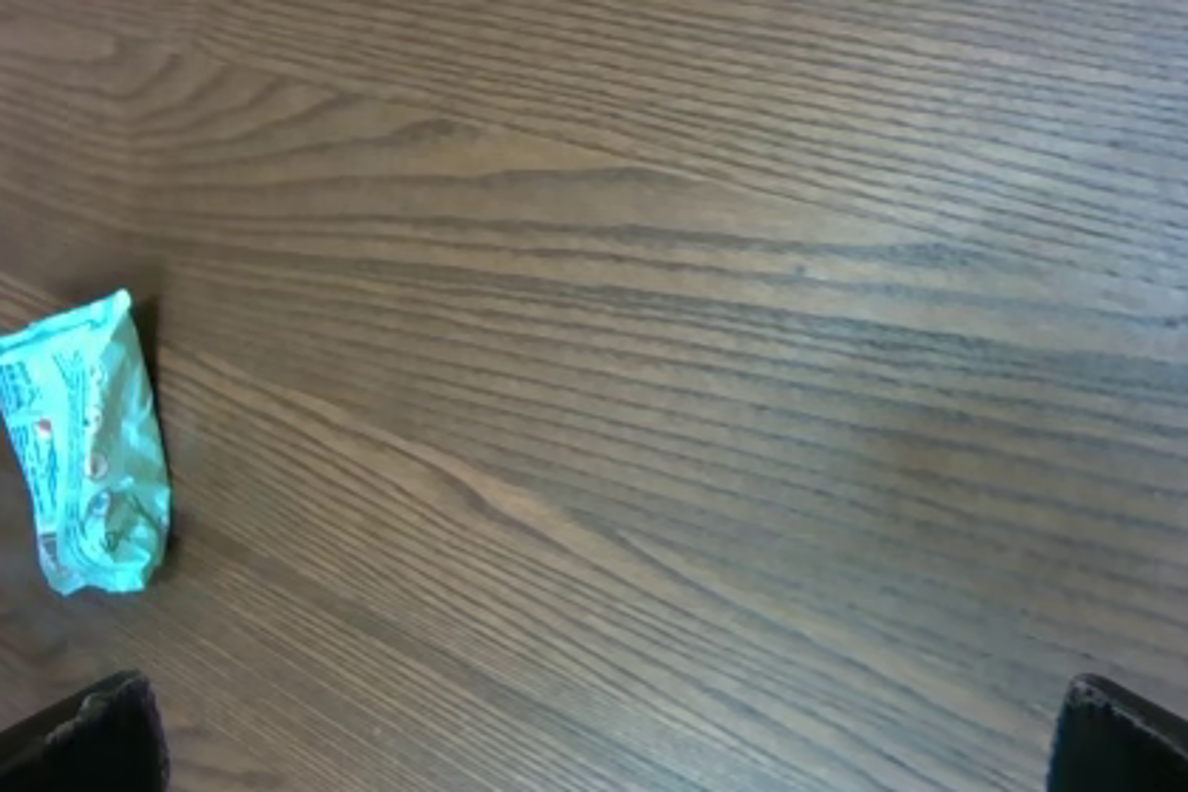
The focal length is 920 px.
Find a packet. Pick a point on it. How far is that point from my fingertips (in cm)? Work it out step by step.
Where the fingertips would meet: at (600, 725), depth ≈ 9.5 cm
Packet: at (66, 366), depth ≈ 39.2 cm
Forward = object depth − fingertip depth = 39.2 − 9.5 = 29.7 cm
Right of the fingertips ≈ -23.0 cm
Down from the fingertips ≈ -4.4 cm
Total distance = √(forward² + right² + down²) = √(29.7² + (-23.0)² + (-4.4)²) = 37.8 cm
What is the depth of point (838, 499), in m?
0.28
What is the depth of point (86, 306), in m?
0.42
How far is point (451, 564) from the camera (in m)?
0.35
